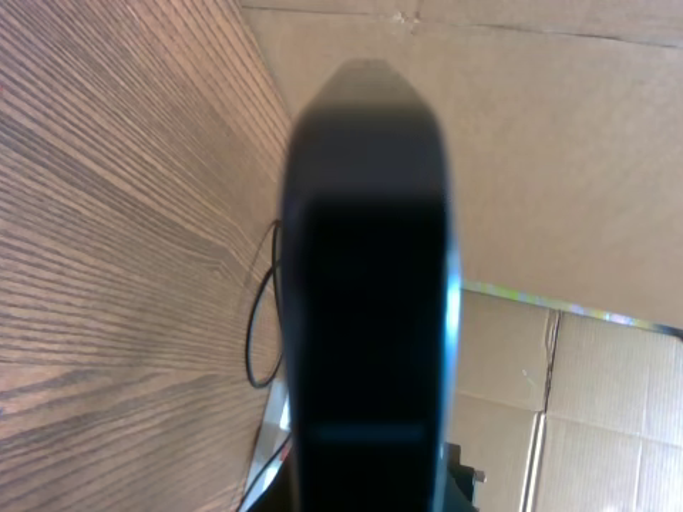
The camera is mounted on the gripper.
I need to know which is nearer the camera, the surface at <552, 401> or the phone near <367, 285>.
That's the phone near <367, 285>.
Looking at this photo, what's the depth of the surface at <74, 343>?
Its depth is about 0.24 m.
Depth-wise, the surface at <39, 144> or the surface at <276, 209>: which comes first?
The surface at <39, 144> is in front.
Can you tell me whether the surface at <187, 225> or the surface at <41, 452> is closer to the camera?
That would be the surface at <41, 452>.
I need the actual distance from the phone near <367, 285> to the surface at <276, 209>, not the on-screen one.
~0.43 m
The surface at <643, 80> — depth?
0.31 m.
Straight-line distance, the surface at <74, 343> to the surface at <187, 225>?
0.11 m or so.
